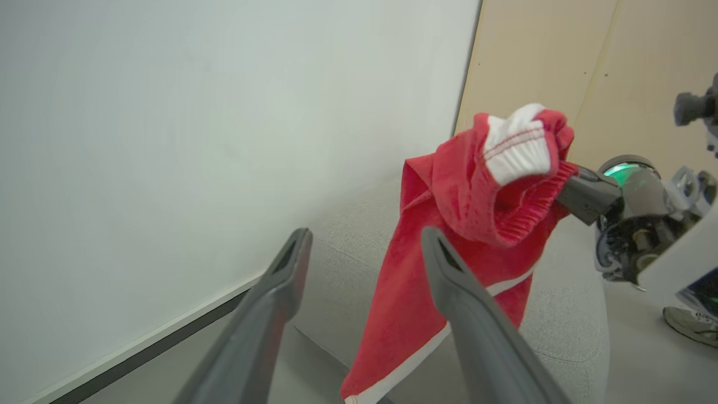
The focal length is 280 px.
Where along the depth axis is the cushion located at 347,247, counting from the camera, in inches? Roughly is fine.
20 in

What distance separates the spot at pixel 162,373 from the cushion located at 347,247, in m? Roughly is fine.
0.52 m

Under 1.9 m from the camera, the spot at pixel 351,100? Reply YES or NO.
YES

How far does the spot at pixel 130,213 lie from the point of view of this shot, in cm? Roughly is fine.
49 cm

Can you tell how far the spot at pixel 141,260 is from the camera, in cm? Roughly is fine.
53 cm

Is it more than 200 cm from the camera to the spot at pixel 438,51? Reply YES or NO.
NO

